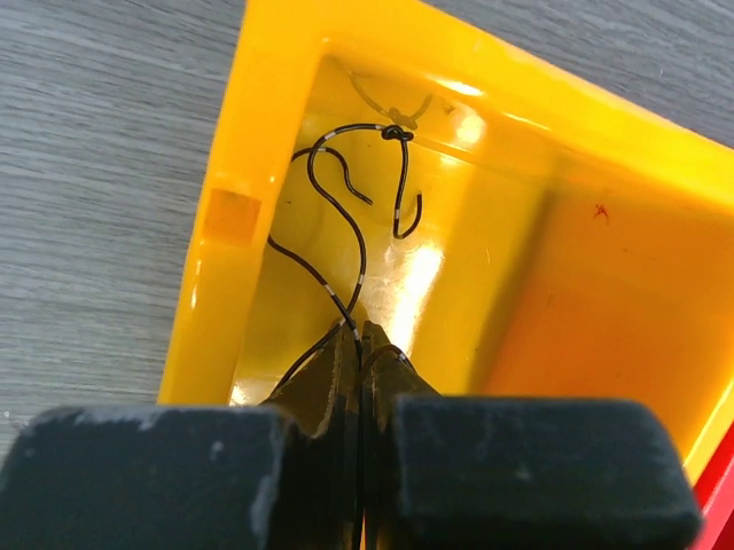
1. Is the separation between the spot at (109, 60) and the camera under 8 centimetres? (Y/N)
N
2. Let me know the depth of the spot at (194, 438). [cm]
3.2
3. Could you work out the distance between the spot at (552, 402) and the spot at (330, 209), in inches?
4.5
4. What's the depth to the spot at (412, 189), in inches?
5.7
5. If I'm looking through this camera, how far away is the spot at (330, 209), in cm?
14.0
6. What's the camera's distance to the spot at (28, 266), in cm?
12.6
